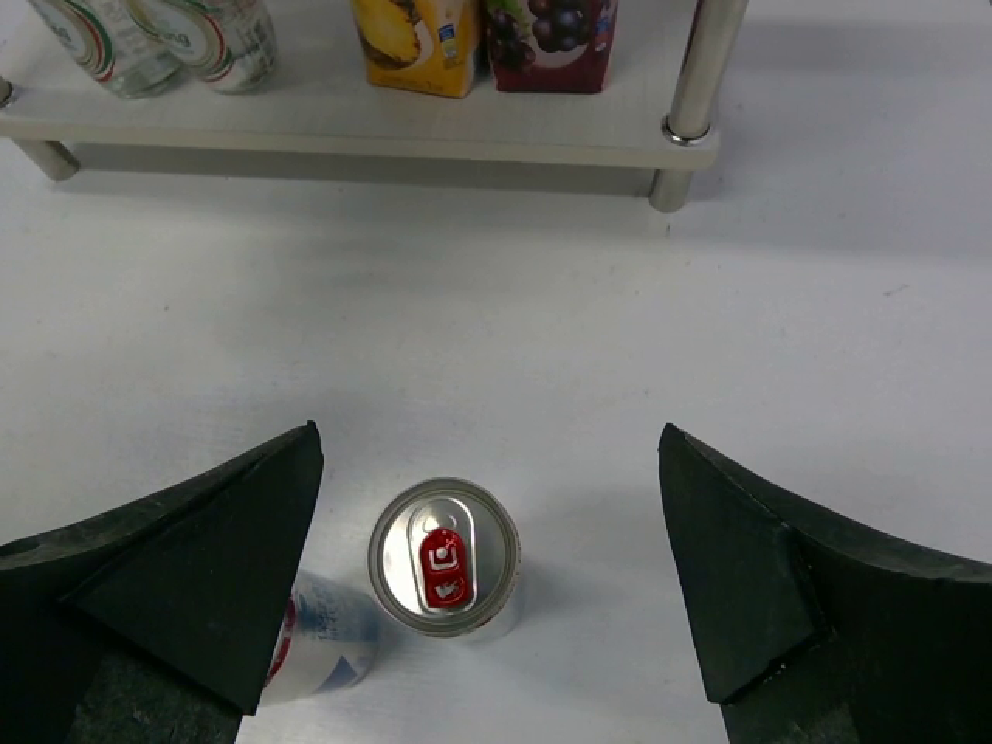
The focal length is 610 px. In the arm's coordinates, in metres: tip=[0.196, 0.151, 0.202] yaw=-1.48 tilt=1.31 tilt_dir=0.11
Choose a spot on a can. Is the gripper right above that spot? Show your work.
Can: pixel (445, 541)
Spot straight below the gripper: (507, 505)
Gap right in the image ≈ -0.020 m
Gap up in the image ≈ -0.012 m
Image right, in the arm's axes = (cos(yaw), sin(yaw)) = (cos(-1.48), sin(-1.48)) = (0.091, -0.996)
Image up, in the arm's axes = (-sin(yaw), cos(yaw)) = (0.996, 0.091)
Move = gap right × image right + gap up × image up = -0.020 × (0.091, -0.996) + (-0.012) × (0.996, 0.091) = (-0.014, 0.019) m
Target = tip + move = (0.196, 0.151) + (-0.014, 0.019) = (0.182, 0.170) m
Length of the move = √((-0.014)² + 0.019²) = 0.024 m
Lined up (within 0.02 m)? 0.024 ≥ 0.02, so no
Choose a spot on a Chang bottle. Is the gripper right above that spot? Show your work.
Chang bottle: pixel (98, 31)
Spot straight below the gripper: (507, 505)
Gap right in the image ≈ -0.245 m
Gap up in the image ≈ 0.281 m
Image right, in the arm's axes = (cos(yaw), sin(yaw)) = (cos(-1.48), sin(-1.48)) = (0.091, -0.996)
Image up, in the arm's axes = (-sin(yaw), cos(yaw)) = (0.996, 0.091)
Move = gap right × image right + gap up × image up = -0.245 × (0.091, -0.996) + 0.281 × (0.996, 0.091) = (0.258, 0.270) m
Target = tip + move = (0.196, 0.151) + (0.258, 0.270) = (0.454, 0.421) m
Length of the move = √(0.258² + 0.270²) = 0.373 m
Lined up (within 0.02 m)? 0.373 ≥ 0.02, so no
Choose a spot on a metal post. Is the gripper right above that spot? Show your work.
Metal post: pixel (684, 120)
Spot straight below the gripper: (507, 505)
Gap right in the image ≈ 0.097 m
Gap up in the image ≈ 0.236 m
Image right, in the arm's axes = (cos(yaw), sin(yaw)) = (cos(-1.48), sin(-1.48)) = (0.091, -0.996)
Image up, in the arm's axes = (-sin(yaw), cos(yaw)) = (0.996, 0.091)
Move = gap right × image right + gap up × image up = 0.097 × (0.091, -0.996) + 0.236 × (0.996, 0.091) = (0.244, -0.075) m
Target = tip + move = (0.196, 0.151) + (0.244, -0.075) = (0.440, 0.076) m
Length of the move = √(0.244² + (-0.075)²) = 0.255 m
Lined up (within 0.02 m)? 0.255 ≥ 0.02, so no
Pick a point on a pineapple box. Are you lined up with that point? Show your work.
Pineapple box: pixel (419, 42)
Spot straight below the gripper: (507, 505)
Gap right in the image ≈ -0.056 m
Gap up in the image ≈ 0.274 m
Image right, in the arm's axes = (cos(yaw), sin(yaw)) = (cos(-1.48), sin(-1.48)) = (0.091, -0.996)
Image up, in the arm's axes = (-sin(yaw), cos(yaw)) = (0.996, 0.091)
Move = gap right × image right + gap up × image up = -0.056 × (0.091, -0.996) + 0.274 × (0.996, 0.091) = (0.268, 0.081) m
Target = tip + move = (0.196, 0.151) + (0.268, 0.081) = (0.464, 0.232) m
Length of the move = √(0.268² + 0.081²) = 0.280 m
Lined up (within 0.02 m)? 0.280 ≥ 0.02, so no
